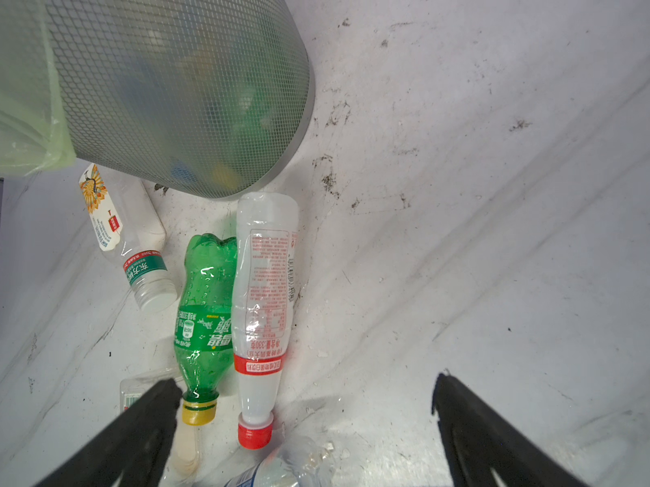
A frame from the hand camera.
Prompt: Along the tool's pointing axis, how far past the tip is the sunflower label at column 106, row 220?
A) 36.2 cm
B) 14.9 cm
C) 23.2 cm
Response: C)

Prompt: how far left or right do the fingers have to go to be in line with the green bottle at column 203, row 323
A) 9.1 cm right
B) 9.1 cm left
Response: B)

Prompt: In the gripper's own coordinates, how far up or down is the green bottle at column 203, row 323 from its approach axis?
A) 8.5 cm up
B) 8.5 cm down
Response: B)

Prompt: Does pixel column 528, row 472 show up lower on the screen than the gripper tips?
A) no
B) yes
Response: B)

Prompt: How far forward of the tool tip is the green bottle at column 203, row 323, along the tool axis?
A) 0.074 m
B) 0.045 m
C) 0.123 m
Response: C)

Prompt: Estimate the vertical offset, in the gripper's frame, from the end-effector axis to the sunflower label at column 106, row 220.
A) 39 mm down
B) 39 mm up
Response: A)

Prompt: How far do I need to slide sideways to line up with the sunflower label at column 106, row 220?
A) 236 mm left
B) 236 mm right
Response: A)

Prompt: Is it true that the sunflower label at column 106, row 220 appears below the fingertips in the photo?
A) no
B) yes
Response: A)

